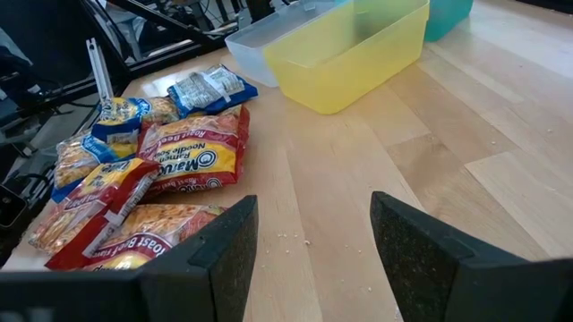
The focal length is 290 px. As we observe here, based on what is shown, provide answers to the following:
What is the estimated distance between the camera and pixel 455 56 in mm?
363

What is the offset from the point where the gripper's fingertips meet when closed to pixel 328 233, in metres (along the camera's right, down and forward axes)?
(0.023, 0.039, 0.120)

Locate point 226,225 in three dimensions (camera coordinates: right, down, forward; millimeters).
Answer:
(-16, 17, 78)

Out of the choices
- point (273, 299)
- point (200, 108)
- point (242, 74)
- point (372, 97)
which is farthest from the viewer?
point (242, 74)

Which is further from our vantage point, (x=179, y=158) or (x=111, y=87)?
(x=111, y=87)

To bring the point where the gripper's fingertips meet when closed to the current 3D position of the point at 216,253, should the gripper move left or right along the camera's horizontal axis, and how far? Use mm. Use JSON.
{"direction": "left", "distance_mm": 26}

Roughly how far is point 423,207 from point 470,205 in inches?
1.27

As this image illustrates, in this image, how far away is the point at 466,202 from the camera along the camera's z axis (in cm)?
21.5

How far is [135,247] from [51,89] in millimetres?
738

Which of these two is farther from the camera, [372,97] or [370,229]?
[372,97]

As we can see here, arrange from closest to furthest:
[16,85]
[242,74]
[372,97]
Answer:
[372,97] → [242,74] → [16,85]

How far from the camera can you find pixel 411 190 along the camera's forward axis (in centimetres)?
23.7

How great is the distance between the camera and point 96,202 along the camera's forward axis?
25.4 cm

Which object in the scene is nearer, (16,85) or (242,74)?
(242,74)

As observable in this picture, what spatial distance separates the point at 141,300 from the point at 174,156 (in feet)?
0.96

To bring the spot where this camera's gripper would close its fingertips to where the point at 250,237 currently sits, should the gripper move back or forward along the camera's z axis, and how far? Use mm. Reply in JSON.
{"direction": "back", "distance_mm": 20}

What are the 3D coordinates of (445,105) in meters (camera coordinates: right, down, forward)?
(0.166, -0.057, 0.301)

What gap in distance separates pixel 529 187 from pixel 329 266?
15.7 centimetres

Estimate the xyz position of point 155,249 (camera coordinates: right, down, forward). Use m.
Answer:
(-0.099, 0.067, 0.219)

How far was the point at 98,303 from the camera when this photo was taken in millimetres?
37

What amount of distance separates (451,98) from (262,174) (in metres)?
0.22

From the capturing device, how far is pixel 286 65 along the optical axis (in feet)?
1.11

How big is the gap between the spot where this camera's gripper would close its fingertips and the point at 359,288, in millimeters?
112

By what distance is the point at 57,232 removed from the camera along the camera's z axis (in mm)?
245

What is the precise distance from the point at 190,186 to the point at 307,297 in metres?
0.17

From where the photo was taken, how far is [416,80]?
34.9 cm

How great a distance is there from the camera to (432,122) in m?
0.29
